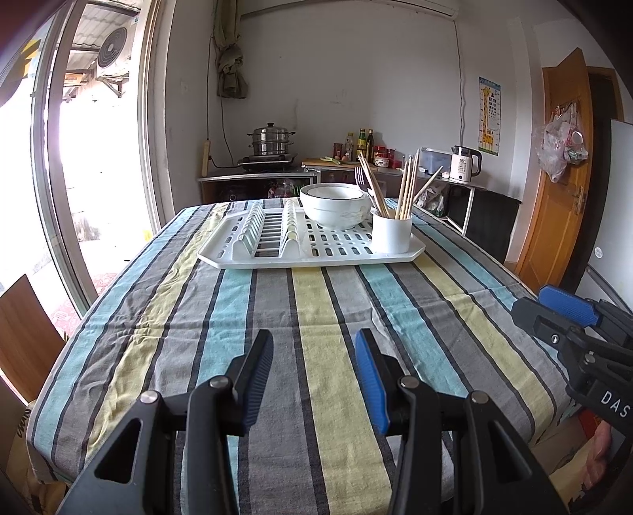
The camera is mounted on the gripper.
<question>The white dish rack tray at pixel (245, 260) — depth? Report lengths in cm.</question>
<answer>Somewhere near 37 cm.</answer>
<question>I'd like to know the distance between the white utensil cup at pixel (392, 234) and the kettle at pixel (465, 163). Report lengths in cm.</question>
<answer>That's roughly 129 cm.</answer>
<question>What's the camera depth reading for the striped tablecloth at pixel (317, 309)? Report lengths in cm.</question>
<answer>29 cm, roughly.</answer>
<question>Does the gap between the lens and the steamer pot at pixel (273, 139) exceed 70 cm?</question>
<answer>yes</answer>
